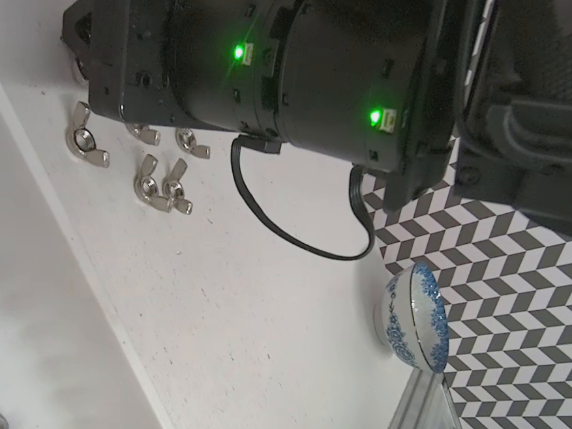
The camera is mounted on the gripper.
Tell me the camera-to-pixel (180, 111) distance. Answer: approximately 21.0 cm
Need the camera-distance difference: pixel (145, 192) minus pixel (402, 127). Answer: approximately 9.9 cm
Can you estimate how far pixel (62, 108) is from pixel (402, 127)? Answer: approximately 16.6 cm
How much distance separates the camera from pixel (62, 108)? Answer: approximately 21.8 cm
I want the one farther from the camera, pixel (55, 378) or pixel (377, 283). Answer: pixel (377, 283)
